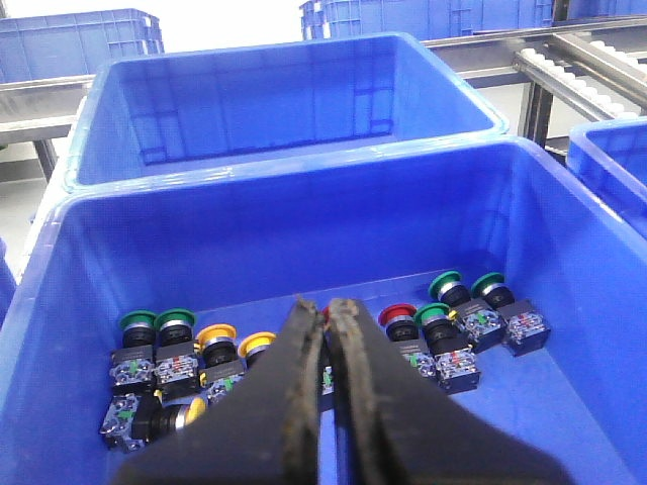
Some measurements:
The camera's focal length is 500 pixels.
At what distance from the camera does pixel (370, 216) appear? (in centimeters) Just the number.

48.1

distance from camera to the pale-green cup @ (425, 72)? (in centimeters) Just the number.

Pale-green cup not found.

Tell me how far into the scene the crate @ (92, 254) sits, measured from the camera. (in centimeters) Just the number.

42.1

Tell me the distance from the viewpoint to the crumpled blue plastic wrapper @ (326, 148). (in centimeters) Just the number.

Not in this picture.

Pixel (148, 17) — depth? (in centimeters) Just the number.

128.3

